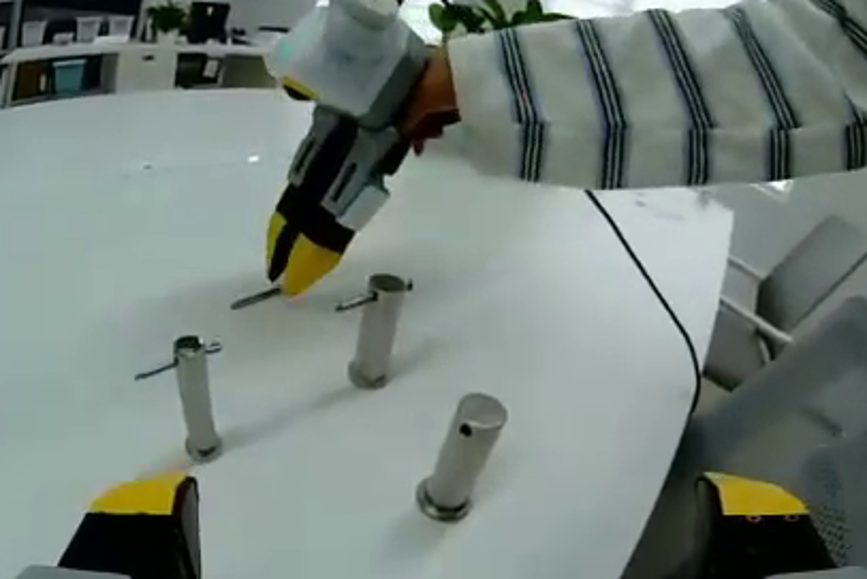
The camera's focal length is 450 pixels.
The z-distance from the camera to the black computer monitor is 281.3 centimeters.
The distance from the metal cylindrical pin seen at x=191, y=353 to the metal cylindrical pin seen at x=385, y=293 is 10.3 centimeters.
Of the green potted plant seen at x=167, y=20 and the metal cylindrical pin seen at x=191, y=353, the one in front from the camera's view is the metal cylindrical pin.
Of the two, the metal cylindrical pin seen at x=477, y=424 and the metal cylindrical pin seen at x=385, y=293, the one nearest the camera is the metal cylindrical pin seen at x=477, y=424.
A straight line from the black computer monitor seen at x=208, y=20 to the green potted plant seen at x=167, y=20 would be 54.6 centimeters long.
